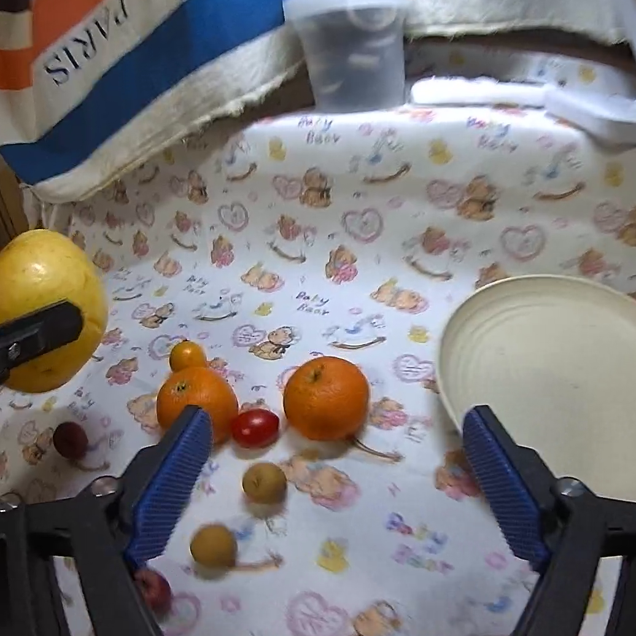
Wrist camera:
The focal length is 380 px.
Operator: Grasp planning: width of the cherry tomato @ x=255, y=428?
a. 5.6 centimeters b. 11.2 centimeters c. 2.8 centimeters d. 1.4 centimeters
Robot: c
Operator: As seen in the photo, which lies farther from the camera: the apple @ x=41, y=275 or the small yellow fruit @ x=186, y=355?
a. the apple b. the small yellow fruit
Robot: b
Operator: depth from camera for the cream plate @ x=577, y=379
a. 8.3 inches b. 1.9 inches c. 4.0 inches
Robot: a
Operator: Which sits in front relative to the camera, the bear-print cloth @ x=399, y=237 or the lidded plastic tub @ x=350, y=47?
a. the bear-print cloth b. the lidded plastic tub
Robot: b
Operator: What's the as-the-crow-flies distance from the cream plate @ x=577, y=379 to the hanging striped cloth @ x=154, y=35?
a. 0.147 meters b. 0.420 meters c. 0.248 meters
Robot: b
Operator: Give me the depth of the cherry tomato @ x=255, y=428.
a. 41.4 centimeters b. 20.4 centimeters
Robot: b
